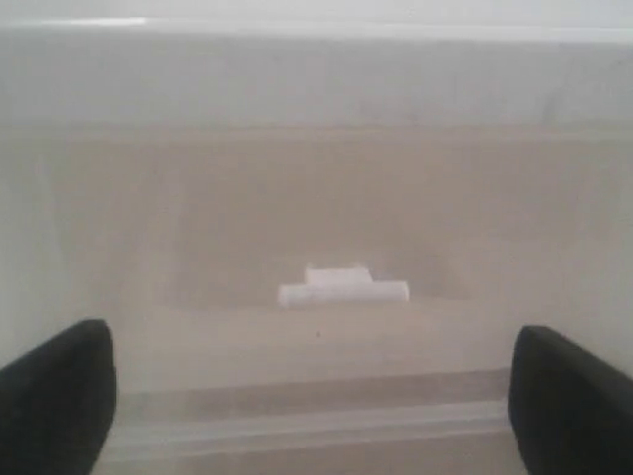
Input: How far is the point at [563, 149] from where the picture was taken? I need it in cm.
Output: 13.8 centimeters
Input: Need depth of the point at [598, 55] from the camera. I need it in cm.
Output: 12.7 centimeters
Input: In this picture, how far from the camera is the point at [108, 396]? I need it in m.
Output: 0.119 meters
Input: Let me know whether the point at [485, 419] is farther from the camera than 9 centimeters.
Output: yes
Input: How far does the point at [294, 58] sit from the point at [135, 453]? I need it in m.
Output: 0.109 meters
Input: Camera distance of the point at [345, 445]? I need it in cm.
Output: 16.8 centimeters
